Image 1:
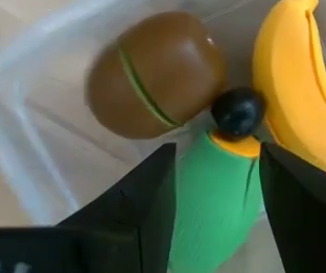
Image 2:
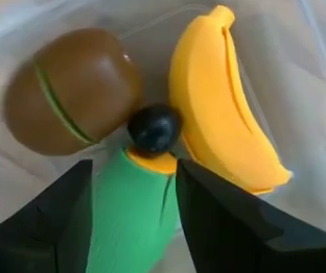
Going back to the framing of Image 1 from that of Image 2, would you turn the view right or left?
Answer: Left
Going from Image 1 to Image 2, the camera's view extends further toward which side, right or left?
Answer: Right
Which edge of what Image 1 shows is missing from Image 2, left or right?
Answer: Left
